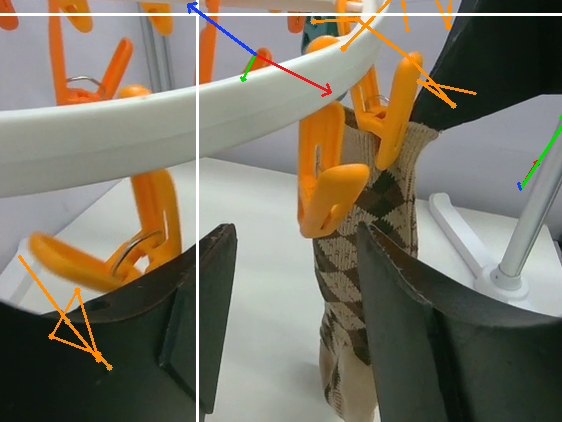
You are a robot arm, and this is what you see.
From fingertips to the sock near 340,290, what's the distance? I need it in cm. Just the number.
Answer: 9.5
